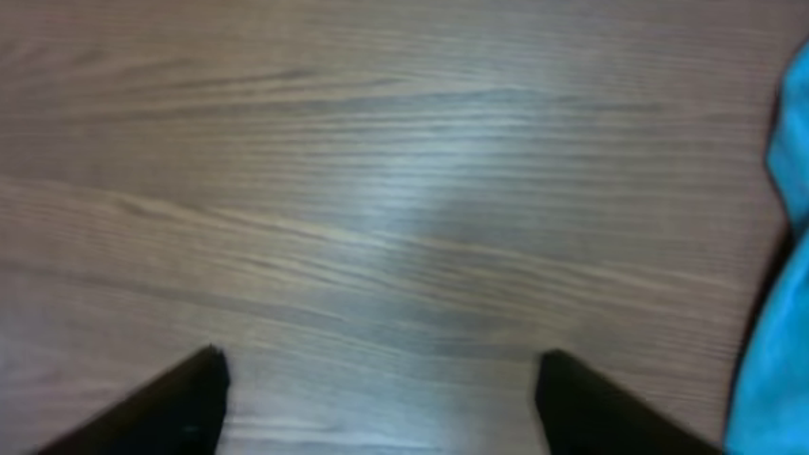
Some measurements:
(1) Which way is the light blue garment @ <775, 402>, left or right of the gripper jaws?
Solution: right
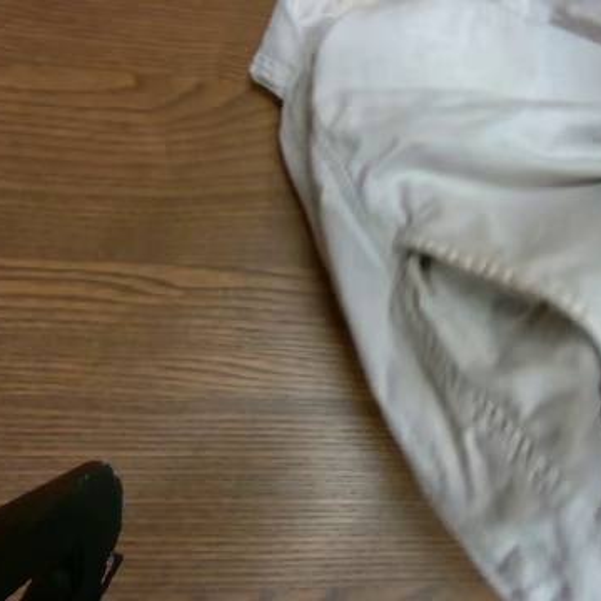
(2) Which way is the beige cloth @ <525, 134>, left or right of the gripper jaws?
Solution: right
